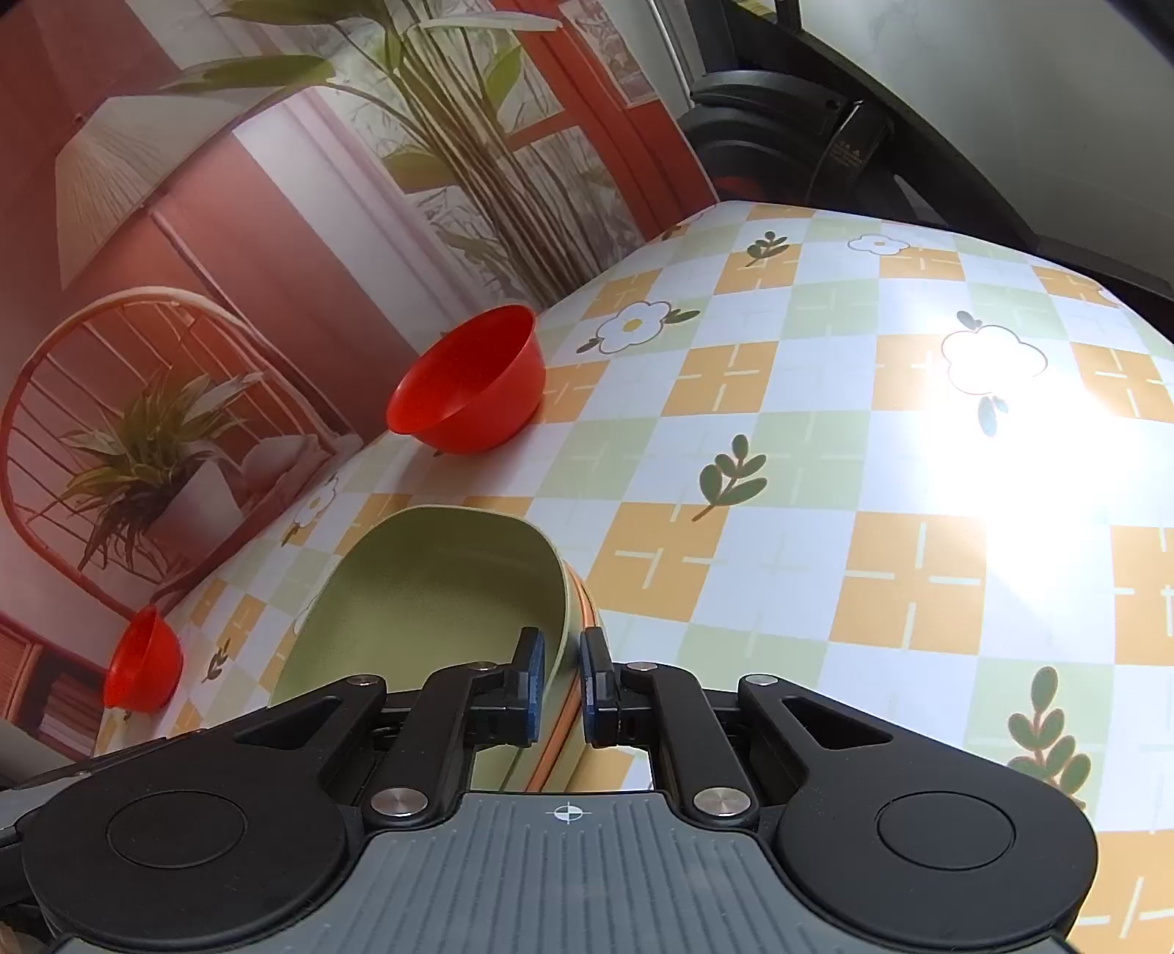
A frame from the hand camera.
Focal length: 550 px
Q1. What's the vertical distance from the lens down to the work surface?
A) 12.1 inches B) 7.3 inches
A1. B

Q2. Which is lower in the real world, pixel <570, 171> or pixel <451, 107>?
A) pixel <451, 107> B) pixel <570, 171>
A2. B

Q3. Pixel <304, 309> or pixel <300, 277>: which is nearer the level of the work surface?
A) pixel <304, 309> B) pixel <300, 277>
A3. A

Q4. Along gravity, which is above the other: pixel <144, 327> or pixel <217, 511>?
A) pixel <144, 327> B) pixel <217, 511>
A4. A

